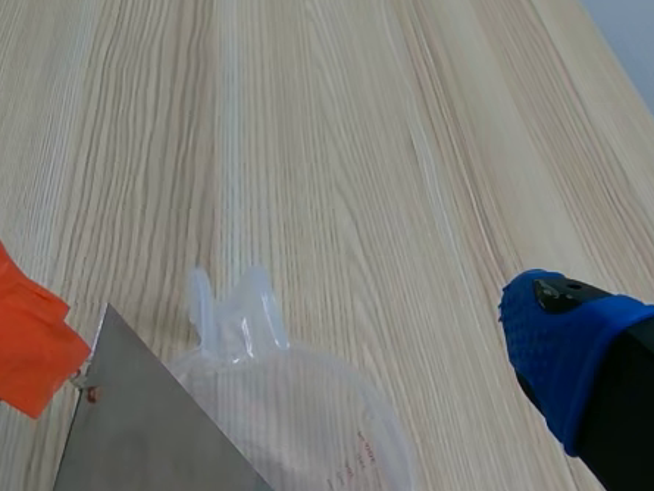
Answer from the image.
* **the spot at (610, 415) depth value (cm):** 8.6
* **the spot at (488, 110) z distance from camera (cm):** 46.5
* **estimated depth of the spot at (620, 102) (cm):** 52.5
* **the spot at (97, 322) distance from lens (cm):** 27.4
* **foreground pick, the spot at (2, 205) vs the spot at (13, 338):** spot at (13, 338)
* **the spot at (360, 397) camera depth (cm):** 19.5
